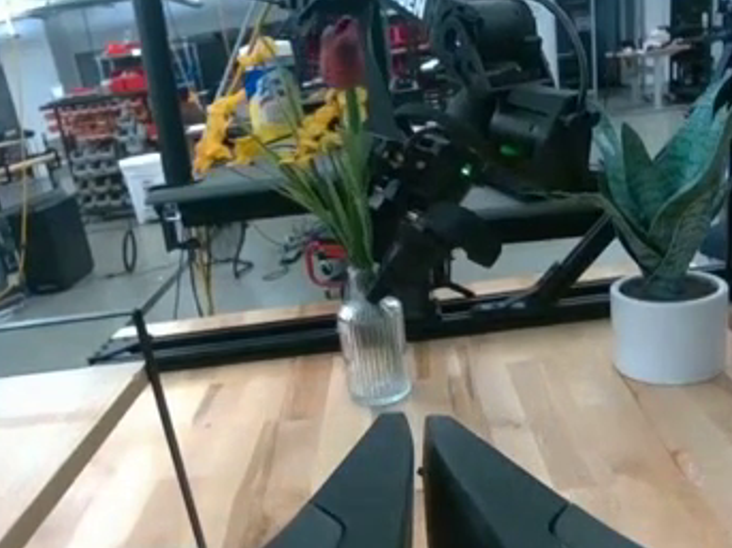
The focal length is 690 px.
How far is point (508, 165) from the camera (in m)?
0.546
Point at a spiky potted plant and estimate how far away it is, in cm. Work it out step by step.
Pixel: (662, 192)
Edges: (640, 381), (681, 126)
Apparent span = √((681 − 640)² + (381 − 126)²) = 258 px
Real span ≈ 21.2 cm
Distance = focal length × real span ÷ apparent span = 690 × 21.2 ÷ 258 = 56.7 cm
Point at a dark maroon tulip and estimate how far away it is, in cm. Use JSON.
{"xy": [340, 41], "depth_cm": 68.2}
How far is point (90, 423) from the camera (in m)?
0.348
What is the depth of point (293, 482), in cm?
52.6
